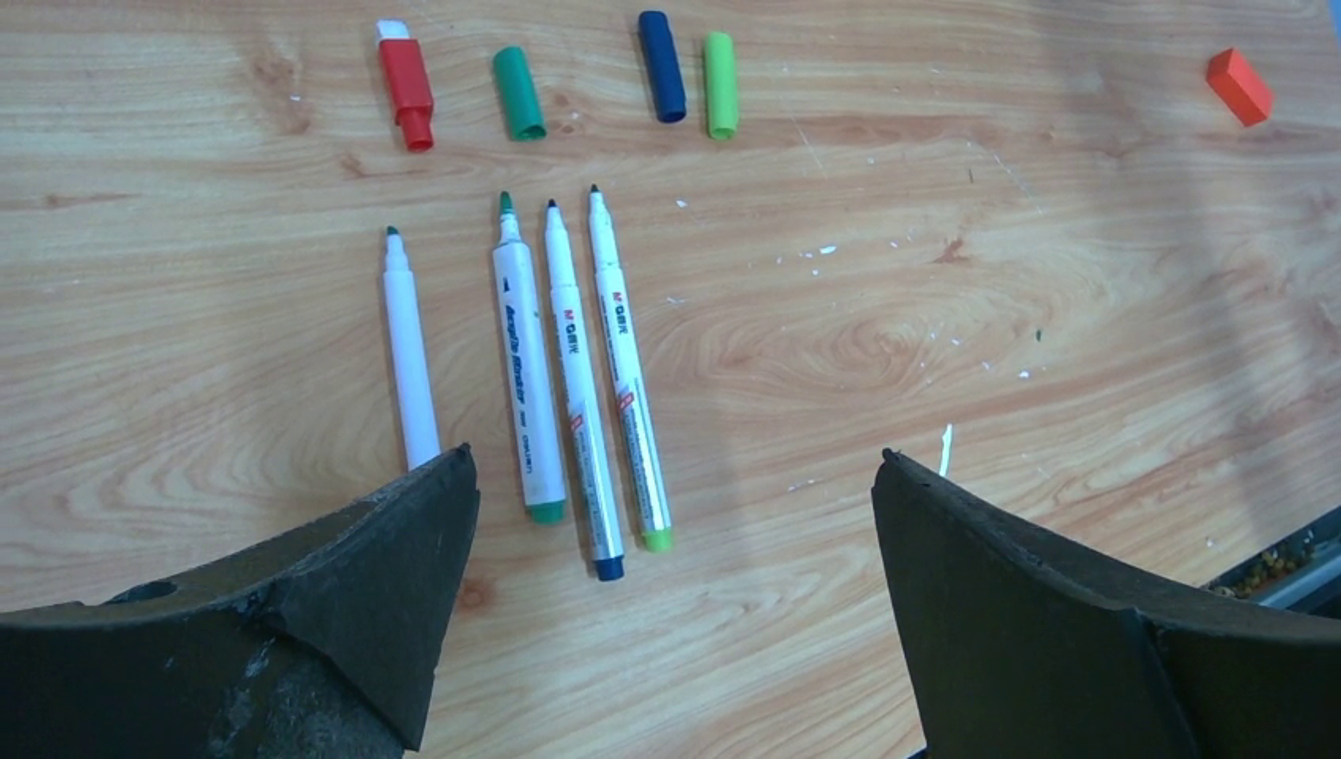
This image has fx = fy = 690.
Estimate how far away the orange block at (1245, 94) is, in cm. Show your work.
Real span ≈ 5.6 cm
Edge pixels: (1213, 56), (1266, 119)
Span in pixels = sqrt((1266 - 1213)^2 + (119 - 56)^2) = 82 px
Distance = focal length * real span / span in pixels = 690 * 5.6 / 82 = 47.1 cm
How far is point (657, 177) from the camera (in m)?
0.266
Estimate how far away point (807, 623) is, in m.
0.265
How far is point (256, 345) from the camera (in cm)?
20.0
